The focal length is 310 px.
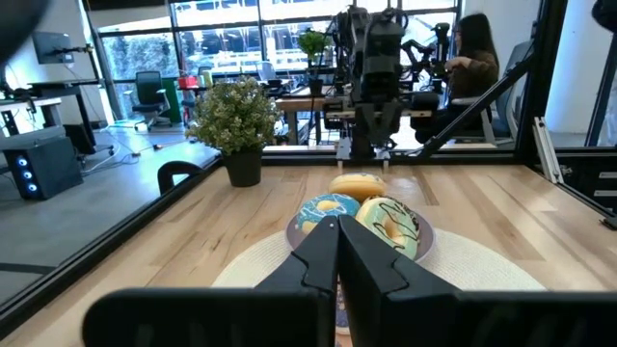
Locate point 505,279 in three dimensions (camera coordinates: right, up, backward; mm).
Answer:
(219, -115, -348)

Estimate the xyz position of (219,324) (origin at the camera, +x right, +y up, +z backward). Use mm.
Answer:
(-10, -17, -36)

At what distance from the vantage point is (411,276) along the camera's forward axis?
2.53 inches

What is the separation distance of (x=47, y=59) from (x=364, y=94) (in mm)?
4347

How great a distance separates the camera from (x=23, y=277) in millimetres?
1681

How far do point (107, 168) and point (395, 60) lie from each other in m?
3.908

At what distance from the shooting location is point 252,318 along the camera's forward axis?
0.035m

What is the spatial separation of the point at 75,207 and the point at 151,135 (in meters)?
2.079

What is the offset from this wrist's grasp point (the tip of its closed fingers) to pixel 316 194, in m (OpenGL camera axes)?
(0.001, -0.014, -0.497)

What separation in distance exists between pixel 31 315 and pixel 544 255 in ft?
1.960

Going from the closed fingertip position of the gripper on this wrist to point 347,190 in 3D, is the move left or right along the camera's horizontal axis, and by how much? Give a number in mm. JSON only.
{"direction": "right", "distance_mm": 41}

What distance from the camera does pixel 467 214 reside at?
0.501m

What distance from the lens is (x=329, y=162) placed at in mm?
765

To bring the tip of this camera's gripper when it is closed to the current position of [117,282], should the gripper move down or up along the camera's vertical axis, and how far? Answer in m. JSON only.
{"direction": "down", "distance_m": 0.110}

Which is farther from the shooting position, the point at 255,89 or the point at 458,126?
the point at 458,126

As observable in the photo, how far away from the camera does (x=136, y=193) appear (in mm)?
2793

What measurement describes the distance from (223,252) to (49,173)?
327.2 centimetres

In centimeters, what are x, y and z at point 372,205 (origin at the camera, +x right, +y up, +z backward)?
(7.0, -3.3, -35.7)

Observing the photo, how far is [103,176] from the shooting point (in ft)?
10.800

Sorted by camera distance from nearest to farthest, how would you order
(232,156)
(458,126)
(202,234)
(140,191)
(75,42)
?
1. (202,234)
2. (232,156)
3. (458,126)
4. (140,191)
5. (75,42)

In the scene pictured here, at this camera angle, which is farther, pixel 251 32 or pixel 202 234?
pixel 251 32

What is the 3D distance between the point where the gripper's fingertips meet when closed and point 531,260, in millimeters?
387

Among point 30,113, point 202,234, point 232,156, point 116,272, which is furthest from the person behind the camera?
point 30,113

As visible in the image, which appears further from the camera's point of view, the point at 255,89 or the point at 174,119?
the point at 174,119

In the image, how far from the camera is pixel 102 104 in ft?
13.785

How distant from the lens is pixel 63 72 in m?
3.701

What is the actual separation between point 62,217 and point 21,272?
0.755m
